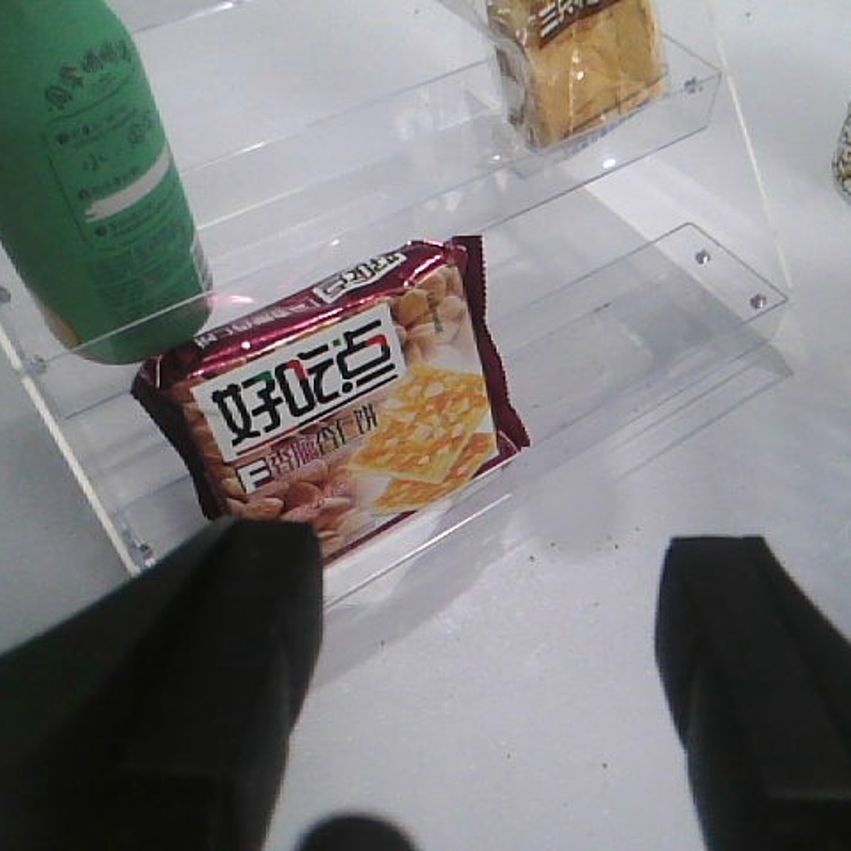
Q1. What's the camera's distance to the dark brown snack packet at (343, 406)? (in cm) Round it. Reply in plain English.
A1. Close to 35 centimeters.

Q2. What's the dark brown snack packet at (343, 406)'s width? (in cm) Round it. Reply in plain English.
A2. About 14 centimeters, judging by the image.

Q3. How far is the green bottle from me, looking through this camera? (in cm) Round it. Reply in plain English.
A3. Estimated at 26 centimeters.

